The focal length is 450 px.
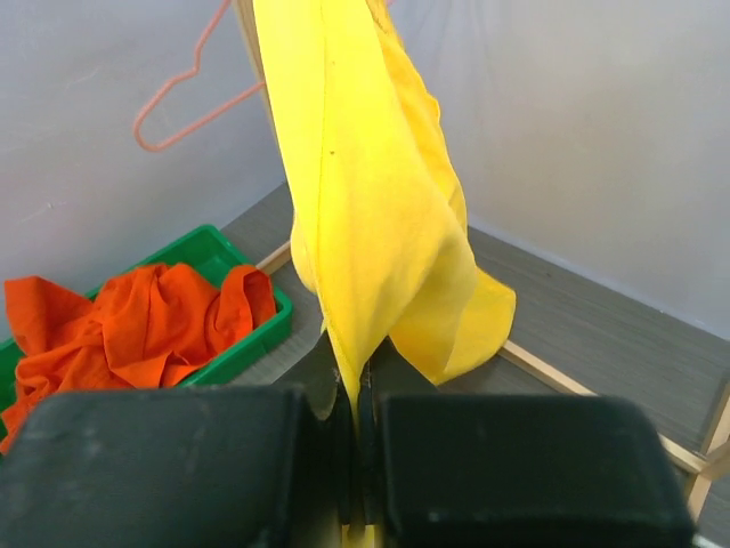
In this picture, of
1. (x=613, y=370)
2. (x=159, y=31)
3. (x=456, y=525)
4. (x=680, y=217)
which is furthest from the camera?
(x=159, y=31)

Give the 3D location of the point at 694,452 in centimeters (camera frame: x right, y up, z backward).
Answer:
(34.9, -19.1, -47.1)

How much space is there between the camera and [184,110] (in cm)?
67.9

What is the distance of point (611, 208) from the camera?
1.838ft

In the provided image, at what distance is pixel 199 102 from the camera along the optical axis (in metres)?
0.692

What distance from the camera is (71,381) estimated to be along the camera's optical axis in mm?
481

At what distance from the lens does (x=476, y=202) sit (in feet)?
2.332

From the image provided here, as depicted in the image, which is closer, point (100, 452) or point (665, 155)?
point (100, 452)

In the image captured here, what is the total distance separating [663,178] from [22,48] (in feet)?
2.438

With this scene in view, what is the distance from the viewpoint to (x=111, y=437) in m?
0.032

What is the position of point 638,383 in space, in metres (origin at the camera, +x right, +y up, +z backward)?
(0.327, -0.132, -0.533)

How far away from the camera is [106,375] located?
1.669 feet

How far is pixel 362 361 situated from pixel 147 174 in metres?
0.696

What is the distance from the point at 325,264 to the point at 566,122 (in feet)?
1.730

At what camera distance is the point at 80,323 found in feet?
1.898

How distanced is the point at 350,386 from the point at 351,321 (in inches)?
0.67

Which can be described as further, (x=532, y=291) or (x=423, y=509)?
(x=532, y=291)
